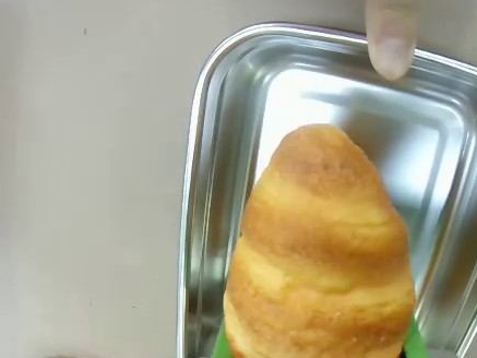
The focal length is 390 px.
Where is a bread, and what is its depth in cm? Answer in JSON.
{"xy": [317, 278], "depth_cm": 9.6}
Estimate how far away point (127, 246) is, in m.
0.226
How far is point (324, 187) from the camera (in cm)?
9.3
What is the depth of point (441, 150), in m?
0.177
